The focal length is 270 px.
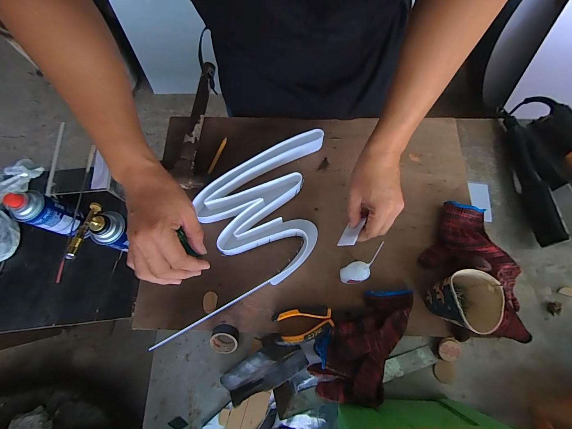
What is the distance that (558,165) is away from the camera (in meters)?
0.519

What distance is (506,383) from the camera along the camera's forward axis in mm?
434

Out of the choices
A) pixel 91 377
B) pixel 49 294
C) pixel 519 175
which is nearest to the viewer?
pixel 519 175

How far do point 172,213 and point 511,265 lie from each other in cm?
51.6

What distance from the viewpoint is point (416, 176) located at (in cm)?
53.2

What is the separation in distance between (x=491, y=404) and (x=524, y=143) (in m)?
0.462

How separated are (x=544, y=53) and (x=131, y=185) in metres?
1.471

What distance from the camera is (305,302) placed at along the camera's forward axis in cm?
46.0

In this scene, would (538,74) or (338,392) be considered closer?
(338,392)

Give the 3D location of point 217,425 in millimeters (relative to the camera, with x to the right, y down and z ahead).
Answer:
(-104, 322, 413)

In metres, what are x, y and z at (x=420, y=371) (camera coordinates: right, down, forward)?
(0.220, 0.256, 0.442)

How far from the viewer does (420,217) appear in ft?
1.648

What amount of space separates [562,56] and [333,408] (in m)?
1.446

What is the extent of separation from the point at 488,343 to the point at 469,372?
5.8 cm

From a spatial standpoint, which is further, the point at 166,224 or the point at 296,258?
the point at 296,258

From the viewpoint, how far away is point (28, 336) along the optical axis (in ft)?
2.949

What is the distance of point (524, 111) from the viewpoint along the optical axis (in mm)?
600

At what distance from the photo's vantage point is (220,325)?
17.52 inches

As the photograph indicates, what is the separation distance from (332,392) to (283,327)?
0.375 feet

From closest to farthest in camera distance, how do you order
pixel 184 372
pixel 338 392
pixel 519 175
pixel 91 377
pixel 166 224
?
pixel 166 224
pixel 338 392
pixel 184 372
pixel 519 175
pixel 91 377

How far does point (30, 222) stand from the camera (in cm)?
55.3

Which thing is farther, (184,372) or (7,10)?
(184,372)

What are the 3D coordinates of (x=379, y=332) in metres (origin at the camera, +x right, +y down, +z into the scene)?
(0.141, 0.177, 0.409)
